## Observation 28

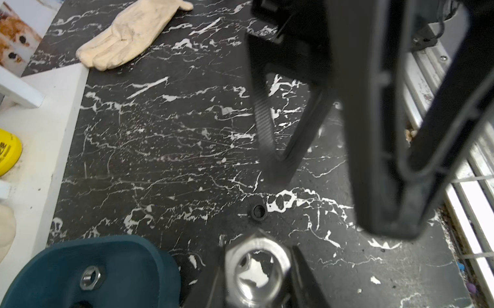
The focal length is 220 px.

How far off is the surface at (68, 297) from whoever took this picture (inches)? 11.2 inches.
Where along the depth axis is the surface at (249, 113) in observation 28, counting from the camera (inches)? 13.5 inches.
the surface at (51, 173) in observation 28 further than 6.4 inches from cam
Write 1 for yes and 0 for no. 1
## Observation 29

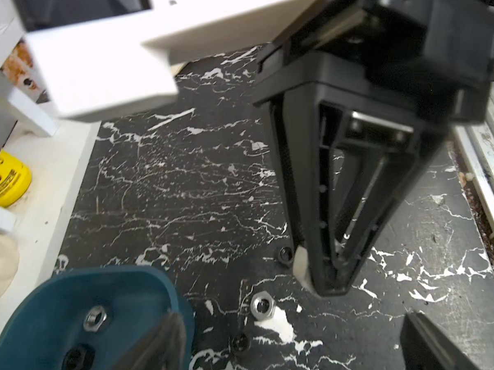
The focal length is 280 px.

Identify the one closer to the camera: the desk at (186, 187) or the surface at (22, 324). The surface at (22, 324).
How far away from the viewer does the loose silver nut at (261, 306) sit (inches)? 11.5 inches.
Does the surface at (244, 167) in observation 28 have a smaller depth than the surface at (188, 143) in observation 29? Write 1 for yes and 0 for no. 1
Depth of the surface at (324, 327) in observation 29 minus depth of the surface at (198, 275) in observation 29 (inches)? -2.5 inches.
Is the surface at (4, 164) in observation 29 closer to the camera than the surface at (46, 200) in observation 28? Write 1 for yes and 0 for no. 0
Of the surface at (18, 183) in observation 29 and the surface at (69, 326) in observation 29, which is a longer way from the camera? The surface at (18, 183) in observation 29.
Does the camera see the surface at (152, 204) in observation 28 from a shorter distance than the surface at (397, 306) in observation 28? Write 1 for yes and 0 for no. 0
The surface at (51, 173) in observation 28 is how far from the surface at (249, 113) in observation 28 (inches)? 12.0 inches.
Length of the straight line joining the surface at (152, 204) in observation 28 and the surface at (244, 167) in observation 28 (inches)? 5.2 inches.
